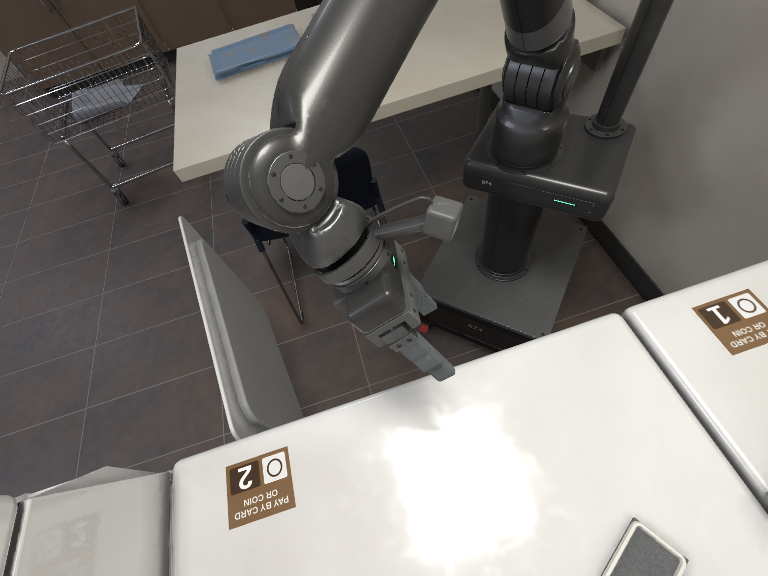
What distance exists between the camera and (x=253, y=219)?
10.58 inches

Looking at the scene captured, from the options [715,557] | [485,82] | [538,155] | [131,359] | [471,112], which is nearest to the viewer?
[715,557]

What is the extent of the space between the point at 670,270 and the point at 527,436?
4.019ft

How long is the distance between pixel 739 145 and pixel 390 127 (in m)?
1.705

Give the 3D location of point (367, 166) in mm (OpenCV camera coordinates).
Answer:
(-50, -371, 1134)

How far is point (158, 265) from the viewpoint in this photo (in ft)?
6.478

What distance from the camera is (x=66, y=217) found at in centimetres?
229.2

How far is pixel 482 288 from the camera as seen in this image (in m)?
1.290

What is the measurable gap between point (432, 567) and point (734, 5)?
4.404ft

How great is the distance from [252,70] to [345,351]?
113.6 centimetres

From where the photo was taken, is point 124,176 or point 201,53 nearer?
point 201,53

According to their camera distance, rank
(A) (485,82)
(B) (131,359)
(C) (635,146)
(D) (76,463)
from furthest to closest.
1. (B) (131,359)
2. (D) (76,463)
3. (C) (635,146)
4. (A) (485,82)

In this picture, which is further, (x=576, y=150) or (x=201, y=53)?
(x=201, y=53)

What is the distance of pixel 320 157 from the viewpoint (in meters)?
0.258

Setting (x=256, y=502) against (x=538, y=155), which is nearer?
(x=256, y=502)

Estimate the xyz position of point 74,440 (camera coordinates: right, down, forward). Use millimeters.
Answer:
(-1282, 632, 1537)

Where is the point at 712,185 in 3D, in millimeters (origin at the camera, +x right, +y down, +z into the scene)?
(953, -298, 1077)

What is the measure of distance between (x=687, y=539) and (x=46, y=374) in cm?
231.4

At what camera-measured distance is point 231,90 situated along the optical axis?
1.319 metres

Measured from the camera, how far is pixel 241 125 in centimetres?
119.9

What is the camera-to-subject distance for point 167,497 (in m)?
0.505

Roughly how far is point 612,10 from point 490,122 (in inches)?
28.81

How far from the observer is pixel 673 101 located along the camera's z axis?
1.110 meters
